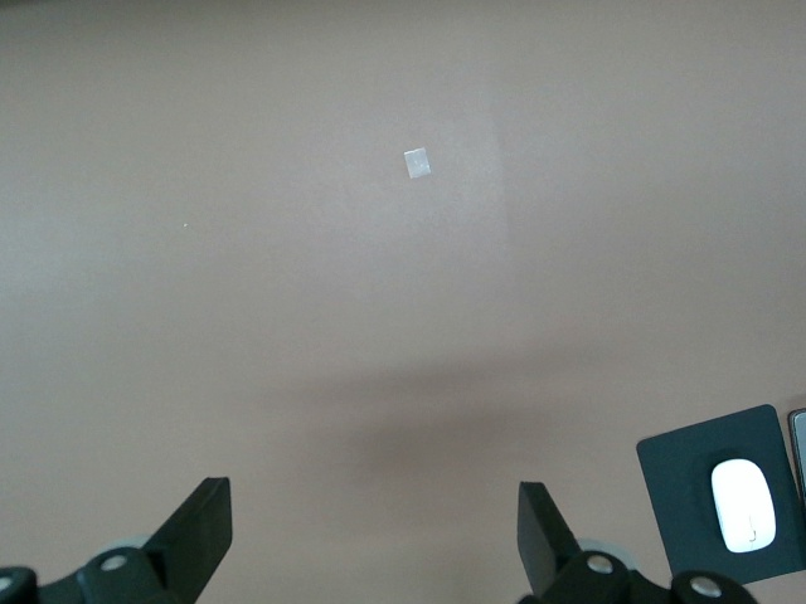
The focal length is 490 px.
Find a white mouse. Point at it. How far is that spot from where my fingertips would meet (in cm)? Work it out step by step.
Where the fingertips would meet: pixel (376, 492), depth ≈ 16.4 cm
White mouse: pixel (743, 500), depth ≈ 54.6 cm
Ahead = object depth - fingertip depth = 54.6 - 16.4 = 38.2 cm
Right of the fingertips ≈ 39.0 cm
Down from the fingertips ≈ 15.5 cm
Straight-line distance = √(ahead² + right² + down²) = √(38.2² + 39.0² + 15.5²) = 56.7 cm
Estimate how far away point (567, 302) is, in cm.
55.4
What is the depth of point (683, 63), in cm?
52.2
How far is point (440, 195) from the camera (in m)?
0.548
